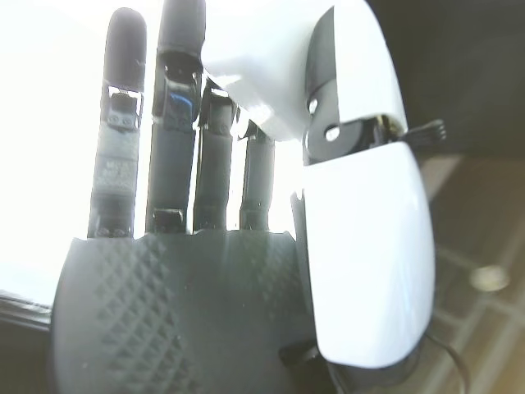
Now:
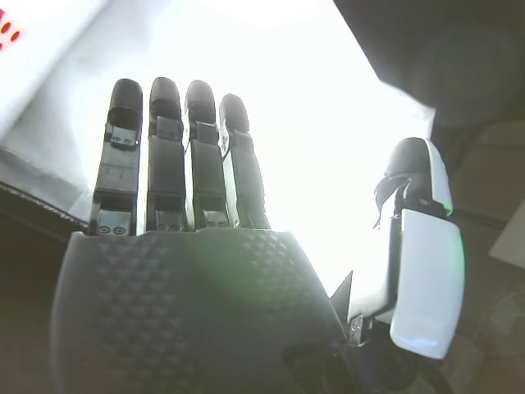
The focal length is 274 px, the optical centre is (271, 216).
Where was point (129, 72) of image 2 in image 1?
[14, 21]
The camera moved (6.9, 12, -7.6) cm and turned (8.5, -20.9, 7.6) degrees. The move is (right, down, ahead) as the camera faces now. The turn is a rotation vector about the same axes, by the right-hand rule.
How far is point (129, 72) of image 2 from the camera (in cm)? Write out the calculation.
In image 1: (14, 21)
Lens distortion: too large to triangulate
Estimated depth ≈ 47.0 cm
